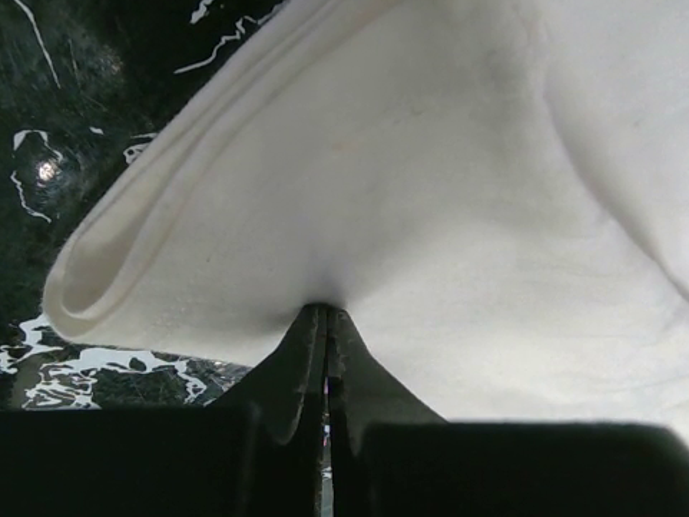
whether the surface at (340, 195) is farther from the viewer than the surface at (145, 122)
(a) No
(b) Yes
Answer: (b)
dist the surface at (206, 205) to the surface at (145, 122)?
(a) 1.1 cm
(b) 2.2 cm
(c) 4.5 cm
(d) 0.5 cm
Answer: (b)
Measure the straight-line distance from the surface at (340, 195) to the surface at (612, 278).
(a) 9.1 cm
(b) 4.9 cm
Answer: (a)
